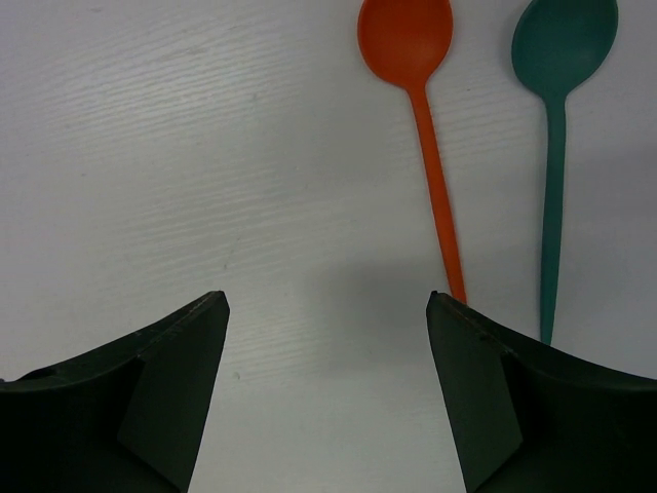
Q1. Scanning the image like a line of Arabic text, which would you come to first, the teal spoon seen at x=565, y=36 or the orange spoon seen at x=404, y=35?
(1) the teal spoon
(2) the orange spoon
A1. (1)

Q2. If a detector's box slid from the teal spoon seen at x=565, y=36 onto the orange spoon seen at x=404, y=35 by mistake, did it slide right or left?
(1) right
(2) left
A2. (2)

